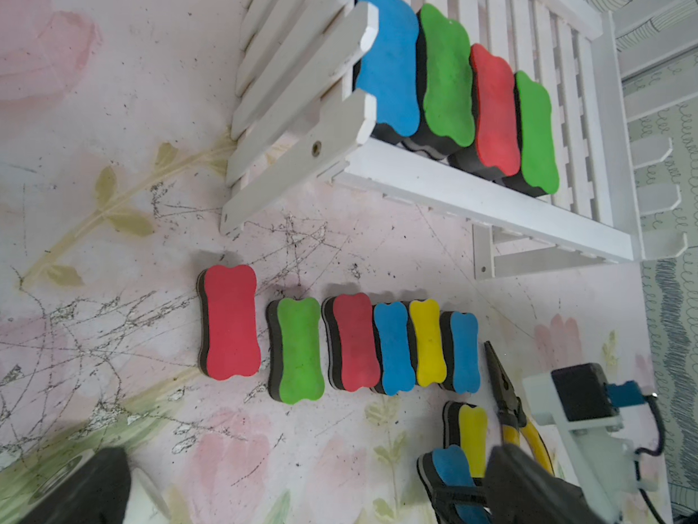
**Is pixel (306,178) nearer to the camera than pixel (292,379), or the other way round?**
Pixel (306,178).

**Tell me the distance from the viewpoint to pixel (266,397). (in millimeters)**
278 mm.

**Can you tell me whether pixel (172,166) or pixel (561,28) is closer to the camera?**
Pixel (172,166).

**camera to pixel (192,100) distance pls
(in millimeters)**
274 mm.

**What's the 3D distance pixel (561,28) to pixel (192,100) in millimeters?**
311 mm.

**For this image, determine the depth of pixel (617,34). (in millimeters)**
366 mm.

